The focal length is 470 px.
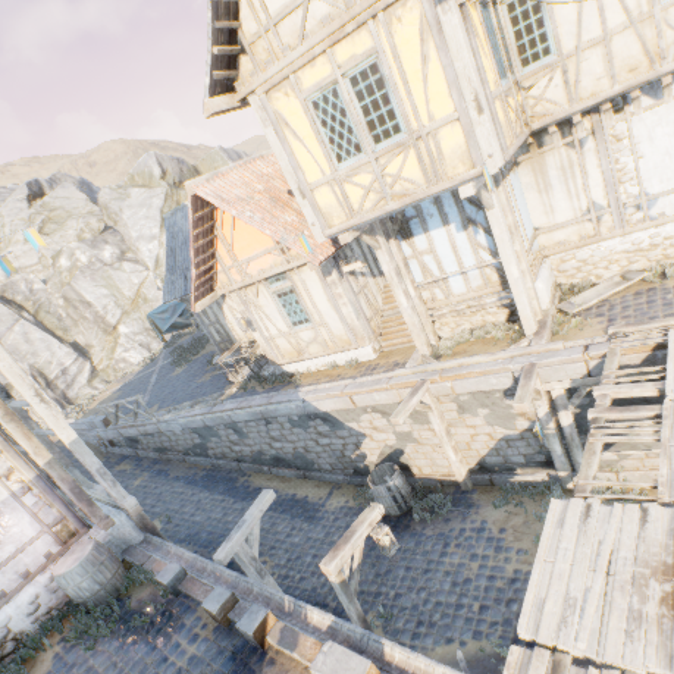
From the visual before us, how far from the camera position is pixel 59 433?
9.81 m

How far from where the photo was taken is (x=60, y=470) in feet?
31.9

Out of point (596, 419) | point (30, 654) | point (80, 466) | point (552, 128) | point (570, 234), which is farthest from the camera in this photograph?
point (80, 466)

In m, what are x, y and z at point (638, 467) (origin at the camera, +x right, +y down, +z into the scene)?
(6.51, 2.84, 9.67)

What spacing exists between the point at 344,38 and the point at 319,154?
1927 millimetres

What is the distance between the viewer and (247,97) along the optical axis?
9.67 m

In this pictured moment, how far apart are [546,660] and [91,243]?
4500 cm

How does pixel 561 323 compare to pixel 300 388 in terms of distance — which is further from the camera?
pixel 300 388

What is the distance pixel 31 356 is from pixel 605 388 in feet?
145

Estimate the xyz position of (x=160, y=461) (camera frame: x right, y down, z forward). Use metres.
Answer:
(-7.09, 5.11, 18.88)

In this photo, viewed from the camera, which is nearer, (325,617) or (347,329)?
(325,617)

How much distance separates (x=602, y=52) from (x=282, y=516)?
1363cm

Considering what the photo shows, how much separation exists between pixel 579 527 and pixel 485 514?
226 inches

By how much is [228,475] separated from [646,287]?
550 inches

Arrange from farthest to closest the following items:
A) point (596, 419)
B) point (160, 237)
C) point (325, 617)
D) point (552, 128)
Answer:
point (160, 237)
point (552, 128)
point (596, 419)
point (325, 617)

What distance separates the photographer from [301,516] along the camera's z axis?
45.1 ft

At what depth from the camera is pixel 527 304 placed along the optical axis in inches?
402

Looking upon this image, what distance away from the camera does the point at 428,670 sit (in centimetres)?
503

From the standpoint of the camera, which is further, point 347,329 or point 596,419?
point 347,329

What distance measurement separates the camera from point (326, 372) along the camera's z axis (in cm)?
1465

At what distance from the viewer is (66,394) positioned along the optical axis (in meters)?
40.4

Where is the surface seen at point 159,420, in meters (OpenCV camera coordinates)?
(-6.57, 3.18, 17.49)

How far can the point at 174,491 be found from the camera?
16835 millimetres
